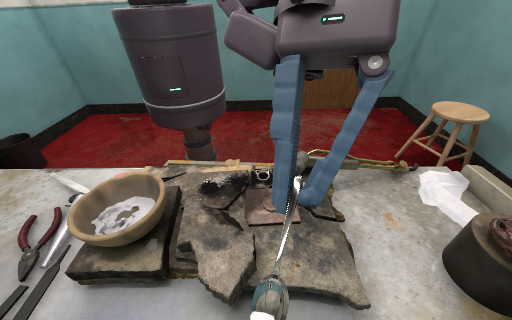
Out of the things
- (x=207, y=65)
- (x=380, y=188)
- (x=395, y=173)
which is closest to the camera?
(x=380, y=188)

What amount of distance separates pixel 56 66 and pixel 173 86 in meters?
2.546

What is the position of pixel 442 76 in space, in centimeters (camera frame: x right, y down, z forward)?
(158.9, -71.1, 179.1)

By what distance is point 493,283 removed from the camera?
21.3 cm

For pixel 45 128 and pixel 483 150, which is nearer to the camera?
pixel 483 150

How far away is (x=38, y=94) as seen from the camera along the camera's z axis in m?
2.033

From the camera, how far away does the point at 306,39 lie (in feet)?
0.589

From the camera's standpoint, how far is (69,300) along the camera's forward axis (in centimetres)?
25.3

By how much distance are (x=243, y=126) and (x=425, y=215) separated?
1998 mm

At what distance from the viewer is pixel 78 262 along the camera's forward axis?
0.247 m

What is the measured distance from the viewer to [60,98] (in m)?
2.249

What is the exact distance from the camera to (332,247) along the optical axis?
0.256 metres

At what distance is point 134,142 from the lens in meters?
2.070

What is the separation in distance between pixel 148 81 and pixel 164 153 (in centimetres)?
137.2

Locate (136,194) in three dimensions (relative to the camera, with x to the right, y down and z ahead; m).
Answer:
(-0.175, 0.050, 0.308)

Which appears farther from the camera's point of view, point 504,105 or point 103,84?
point 103,84

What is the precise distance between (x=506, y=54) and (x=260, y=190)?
6.463 ft

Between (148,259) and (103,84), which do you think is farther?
(103,84)

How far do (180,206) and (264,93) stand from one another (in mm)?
2247

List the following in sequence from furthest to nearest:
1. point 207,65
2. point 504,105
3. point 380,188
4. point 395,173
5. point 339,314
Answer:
point 504,105
point 207,65
point 395,173
point 380,188
point 339,314

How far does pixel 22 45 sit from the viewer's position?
74.95 inches

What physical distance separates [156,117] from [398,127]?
222.8cm

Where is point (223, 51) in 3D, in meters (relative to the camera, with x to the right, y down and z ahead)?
(-0.333, -1.113, 2.156)
